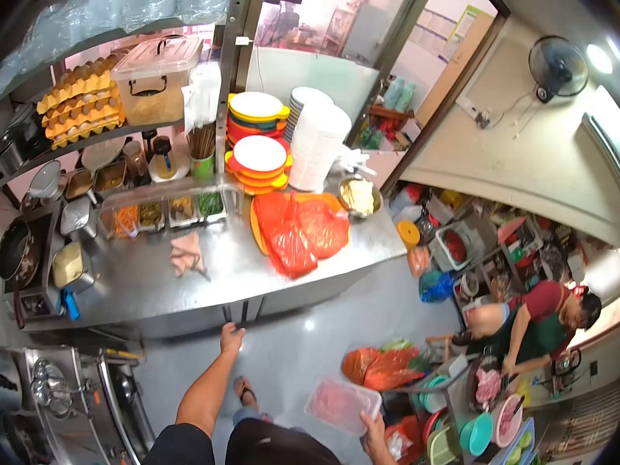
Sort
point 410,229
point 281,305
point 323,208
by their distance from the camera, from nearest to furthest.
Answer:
point 323,208, point 281,305, point 410,229

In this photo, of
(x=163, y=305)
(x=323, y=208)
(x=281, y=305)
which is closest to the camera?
(x=163, y=305)

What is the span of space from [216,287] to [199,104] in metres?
0.552

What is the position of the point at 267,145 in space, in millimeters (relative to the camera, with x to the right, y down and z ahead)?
(-156, -322, 823)

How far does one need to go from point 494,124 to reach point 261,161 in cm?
147.3

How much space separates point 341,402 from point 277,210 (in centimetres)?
66.6

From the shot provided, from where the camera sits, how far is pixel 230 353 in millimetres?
561

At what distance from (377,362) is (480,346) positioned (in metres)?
0.663

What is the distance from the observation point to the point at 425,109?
2.054 meters

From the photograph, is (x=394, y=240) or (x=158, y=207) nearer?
(x=158, y=207)

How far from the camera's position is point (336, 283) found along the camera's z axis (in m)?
1.569

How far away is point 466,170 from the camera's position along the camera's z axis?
1.369 metres

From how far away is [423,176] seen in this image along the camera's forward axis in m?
1.703

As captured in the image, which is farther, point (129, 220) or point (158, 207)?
point (158, 207)

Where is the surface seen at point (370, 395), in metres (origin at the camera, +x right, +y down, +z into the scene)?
(0.175, 0.460, 0.543)

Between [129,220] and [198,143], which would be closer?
[129,220]

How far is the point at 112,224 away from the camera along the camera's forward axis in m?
0.644

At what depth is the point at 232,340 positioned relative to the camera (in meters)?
0.620

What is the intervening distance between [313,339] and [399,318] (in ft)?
2.239

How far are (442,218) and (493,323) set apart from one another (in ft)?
3.611

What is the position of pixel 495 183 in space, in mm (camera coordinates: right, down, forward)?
(1239, -342, 1206)

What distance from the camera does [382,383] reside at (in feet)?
3.658

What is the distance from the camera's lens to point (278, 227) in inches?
30.42
